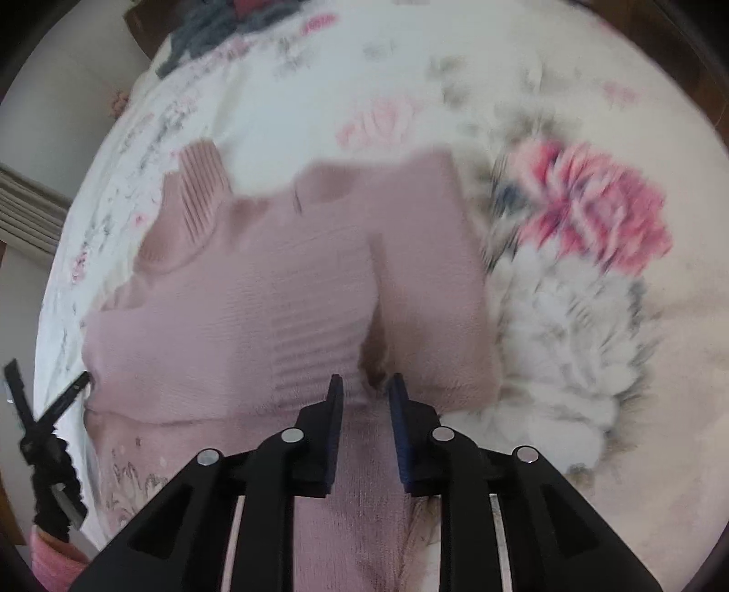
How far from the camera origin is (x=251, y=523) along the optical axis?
0.04 m

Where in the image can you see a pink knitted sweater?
(255, 296)

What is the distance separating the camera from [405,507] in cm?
11.3

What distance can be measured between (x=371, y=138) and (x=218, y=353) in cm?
19.8

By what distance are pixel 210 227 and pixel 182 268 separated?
0.05 metres

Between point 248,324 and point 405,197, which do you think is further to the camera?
point 248,324

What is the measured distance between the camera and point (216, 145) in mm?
276

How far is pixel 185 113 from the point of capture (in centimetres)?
35.4

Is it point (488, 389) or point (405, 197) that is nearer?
point (488, 389)

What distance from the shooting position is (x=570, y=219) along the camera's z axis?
121 millimetres

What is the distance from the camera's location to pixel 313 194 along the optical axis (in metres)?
0.18

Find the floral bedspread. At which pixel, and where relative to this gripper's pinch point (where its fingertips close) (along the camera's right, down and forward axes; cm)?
[568, 318], offset (10.1, -3.2, -1.7)

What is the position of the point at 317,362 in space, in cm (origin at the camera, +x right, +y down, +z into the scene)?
(-2.5, 2.8, 14.3)

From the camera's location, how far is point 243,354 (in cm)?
16.6

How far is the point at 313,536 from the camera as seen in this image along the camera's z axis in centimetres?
12.5

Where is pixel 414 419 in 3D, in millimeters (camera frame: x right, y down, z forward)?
(17, 38, 90)

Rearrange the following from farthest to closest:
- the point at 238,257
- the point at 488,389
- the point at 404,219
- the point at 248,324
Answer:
the point at 238,257
the point at 248,324
the point at 404,219
the point at 488,389

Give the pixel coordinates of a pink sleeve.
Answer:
(50, 560)

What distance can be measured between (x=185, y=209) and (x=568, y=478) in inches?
15.31

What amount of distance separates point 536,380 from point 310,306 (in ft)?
0.41
